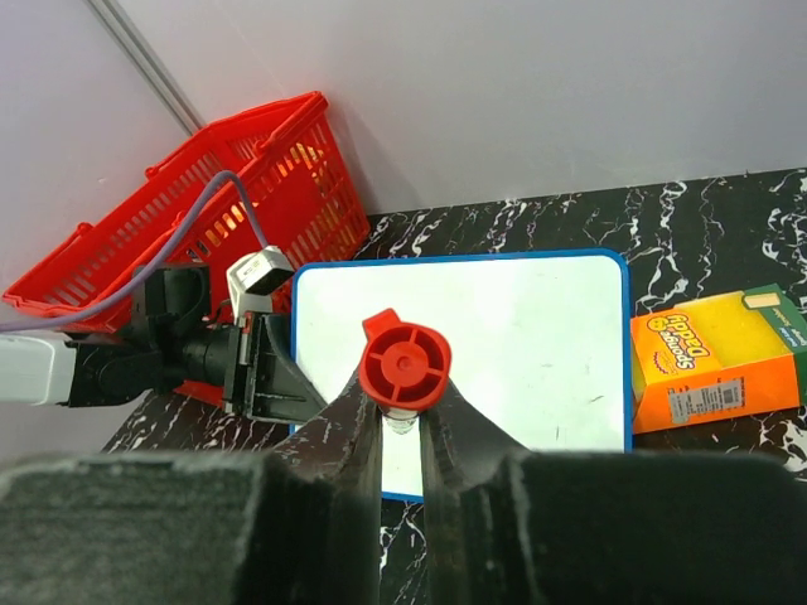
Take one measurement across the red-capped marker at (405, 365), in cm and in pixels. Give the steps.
Physical span ≈ 1.8 cm
Edge pixels: (360, 360), (449, 370)
Apparent span = √((449 - 360)² + (370 - 360)²) = 90 px
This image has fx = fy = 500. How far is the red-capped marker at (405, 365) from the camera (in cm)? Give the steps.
Distance from the camera = focal length · physical span / apparent span = 500 · 1.8 / 90 = 10.0 cm
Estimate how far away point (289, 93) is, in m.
0.760
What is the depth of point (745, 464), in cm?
3.3
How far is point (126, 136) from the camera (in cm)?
80.5
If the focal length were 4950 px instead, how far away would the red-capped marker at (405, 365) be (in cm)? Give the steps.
Distance from the camera = focal length · physical span / apparent span = 4950 · 1.8 / 90 = 99.0 cm
